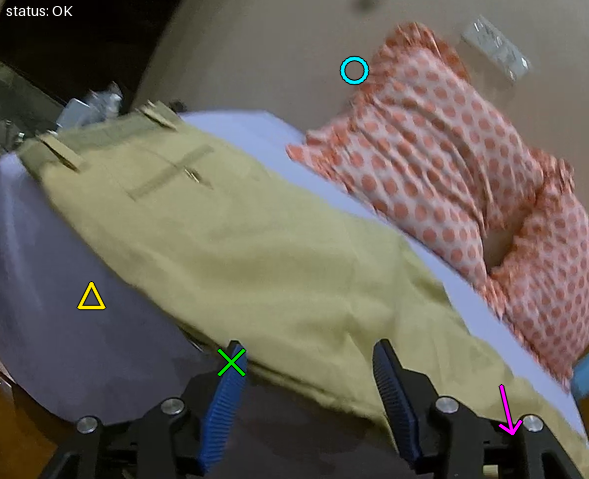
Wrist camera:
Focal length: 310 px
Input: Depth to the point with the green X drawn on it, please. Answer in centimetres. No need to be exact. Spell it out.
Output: Ten centimetres
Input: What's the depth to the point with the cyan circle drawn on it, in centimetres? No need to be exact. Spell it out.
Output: Sixty-two centimetres
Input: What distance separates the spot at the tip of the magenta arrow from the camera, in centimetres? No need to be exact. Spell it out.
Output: Five centimetres
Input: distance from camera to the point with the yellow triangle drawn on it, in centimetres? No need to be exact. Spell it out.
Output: Fourteen centimetres
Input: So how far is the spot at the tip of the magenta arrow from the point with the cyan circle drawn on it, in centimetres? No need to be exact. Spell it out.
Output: Seventy-two centimetres
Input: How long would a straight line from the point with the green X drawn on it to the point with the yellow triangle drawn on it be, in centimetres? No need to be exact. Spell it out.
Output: Ten centimetres
